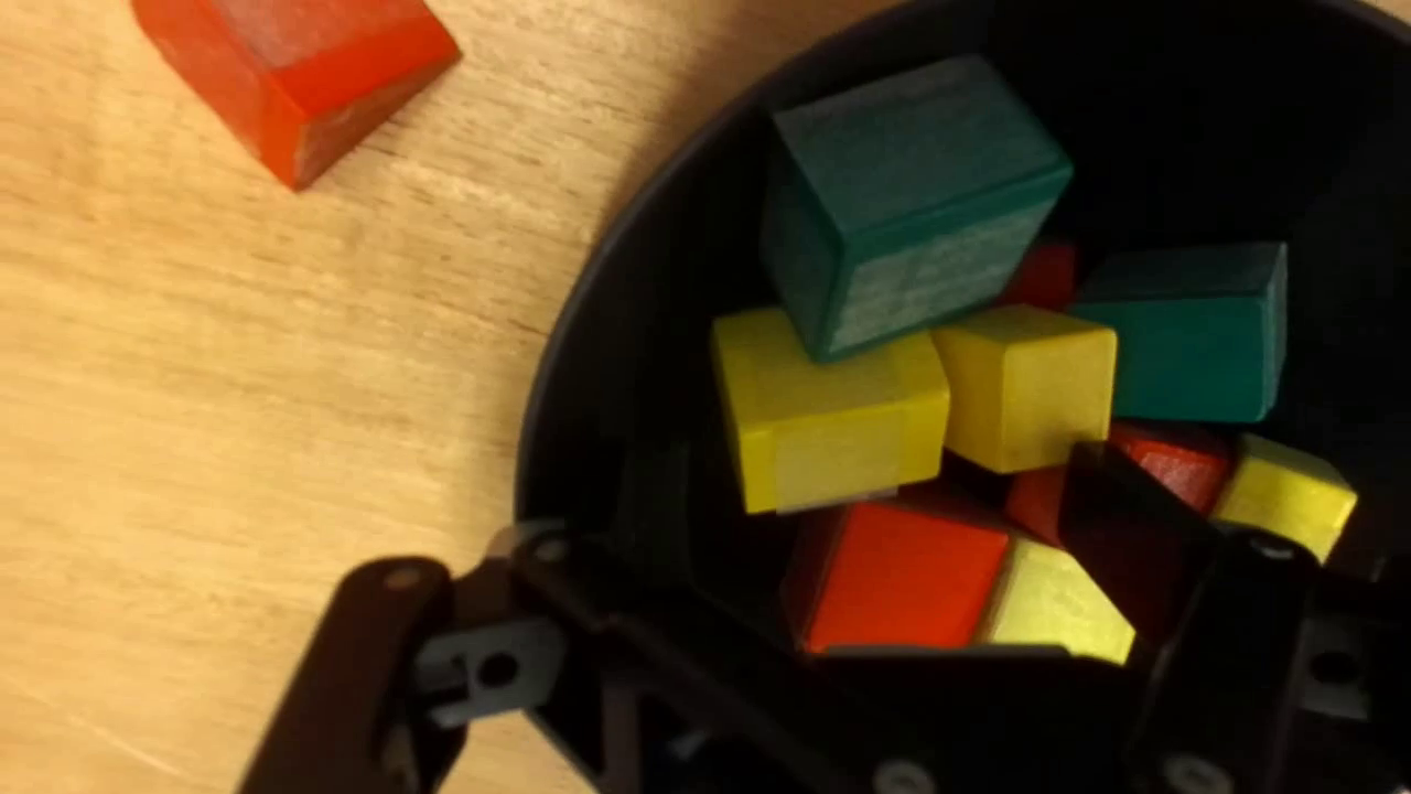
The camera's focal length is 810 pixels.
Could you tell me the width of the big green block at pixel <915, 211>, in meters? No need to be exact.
Something like 0.05m.
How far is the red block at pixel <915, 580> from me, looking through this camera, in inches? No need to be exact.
Depth: 7in.
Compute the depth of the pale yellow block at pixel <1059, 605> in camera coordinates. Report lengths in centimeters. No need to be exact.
The pale yellow block at pixel <1059, 605> sits about 17cm away.
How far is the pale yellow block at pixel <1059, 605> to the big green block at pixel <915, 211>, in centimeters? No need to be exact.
About 10cm, straight-line.
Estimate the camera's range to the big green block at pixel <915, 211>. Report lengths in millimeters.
Looks like 123mm.
